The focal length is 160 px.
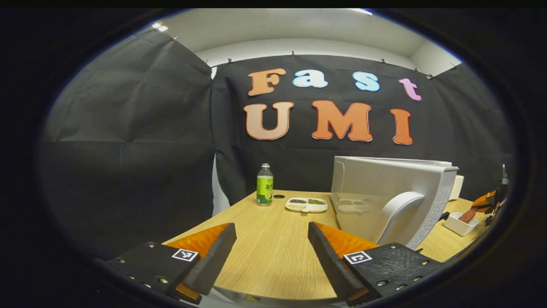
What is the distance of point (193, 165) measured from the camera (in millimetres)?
967

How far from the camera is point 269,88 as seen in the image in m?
1.072

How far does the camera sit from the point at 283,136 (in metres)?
1.019

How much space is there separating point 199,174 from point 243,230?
759mm

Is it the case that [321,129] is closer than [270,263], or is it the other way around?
[270,263]

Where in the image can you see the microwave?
(389, 190)

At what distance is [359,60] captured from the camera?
0.945 meters

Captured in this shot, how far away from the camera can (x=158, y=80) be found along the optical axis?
67.0 centimetres

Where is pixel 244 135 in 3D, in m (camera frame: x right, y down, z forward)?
(-0.202, -0.147, 1.088)

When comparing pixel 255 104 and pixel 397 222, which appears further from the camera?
pixel 255 104

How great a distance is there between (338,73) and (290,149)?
0.748 metres

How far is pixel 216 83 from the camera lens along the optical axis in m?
1.182

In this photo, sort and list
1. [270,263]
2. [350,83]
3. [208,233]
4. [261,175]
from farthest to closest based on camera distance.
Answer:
[350,83] > [261,175] > [270,263] > [208,233]

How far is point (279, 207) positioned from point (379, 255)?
1.962ft

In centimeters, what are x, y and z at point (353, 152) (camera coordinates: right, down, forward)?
(50.3, -1.6, 91.5)

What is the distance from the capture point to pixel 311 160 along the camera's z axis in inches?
38.64

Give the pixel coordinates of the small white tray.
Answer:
[460,223]

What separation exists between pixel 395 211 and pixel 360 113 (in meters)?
0.964

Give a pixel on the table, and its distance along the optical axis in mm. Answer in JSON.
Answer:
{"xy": [270, 249], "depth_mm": 307}

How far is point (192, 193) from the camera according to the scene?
94.8cm
